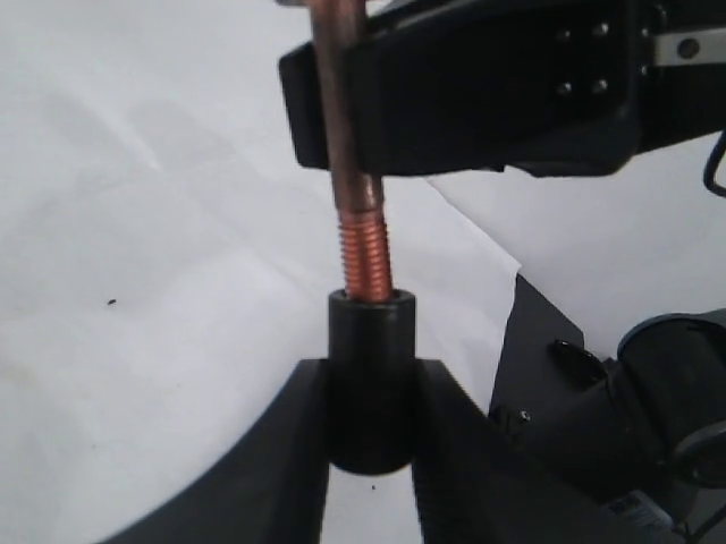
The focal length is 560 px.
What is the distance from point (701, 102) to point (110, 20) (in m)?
0.47

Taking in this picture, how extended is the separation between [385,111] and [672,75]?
66 mm

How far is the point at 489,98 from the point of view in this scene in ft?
0.36

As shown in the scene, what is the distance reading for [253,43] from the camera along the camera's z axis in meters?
0.62

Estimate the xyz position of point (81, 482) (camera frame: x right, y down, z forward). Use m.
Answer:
(-0.112, 0.093, 0.224)

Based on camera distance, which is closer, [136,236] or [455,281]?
[136,236]

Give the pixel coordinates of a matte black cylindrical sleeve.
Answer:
(371, 341)

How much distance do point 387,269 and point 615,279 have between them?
595 millimetres

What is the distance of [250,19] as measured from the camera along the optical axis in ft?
2.15

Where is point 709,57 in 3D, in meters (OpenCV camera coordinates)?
(0.073, -0.040, 0.119)

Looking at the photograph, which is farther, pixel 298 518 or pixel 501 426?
pixel 501 426

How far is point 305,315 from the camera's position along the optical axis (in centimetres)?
37.1

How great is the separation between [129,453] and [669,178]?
21.97 inches

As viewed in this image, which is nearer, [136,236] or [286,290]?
[136,236]

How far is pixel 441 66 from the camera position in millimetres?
106

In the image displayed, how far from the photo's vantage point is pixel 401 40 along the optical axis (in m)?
0.10

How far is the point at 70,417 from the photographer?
238mm

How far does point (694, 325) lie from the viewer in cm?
34.6
